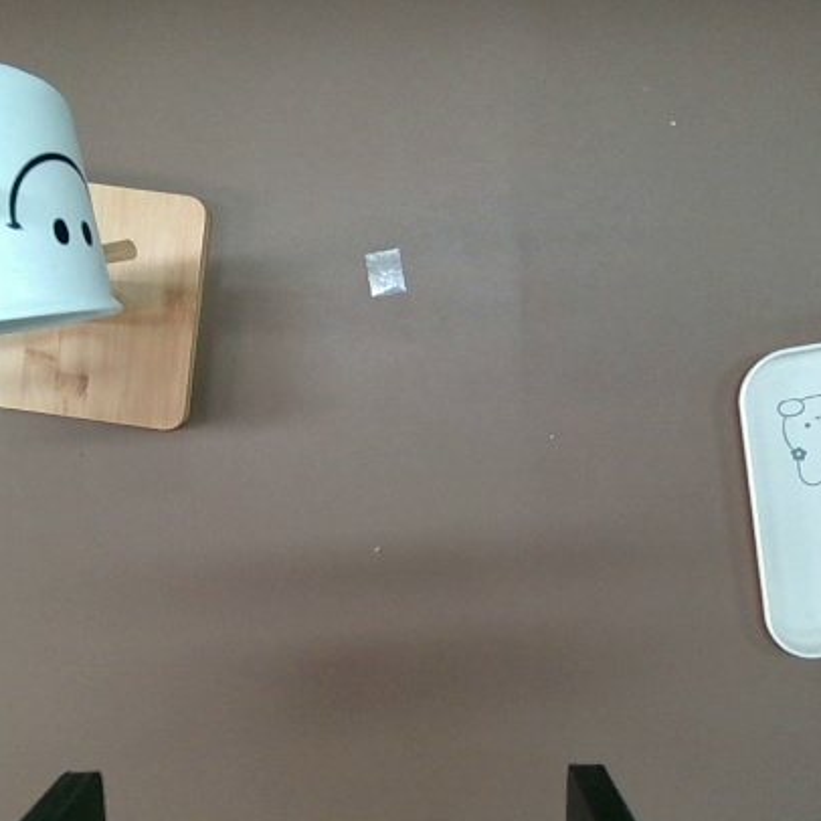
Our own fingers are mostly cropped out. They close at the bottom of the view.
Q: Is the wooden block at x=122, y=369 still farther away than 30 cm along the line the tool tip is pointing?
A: yes
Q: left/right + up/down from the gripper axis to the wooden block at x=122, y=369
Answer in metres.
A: 0.18 m to the left, 0.11 m up
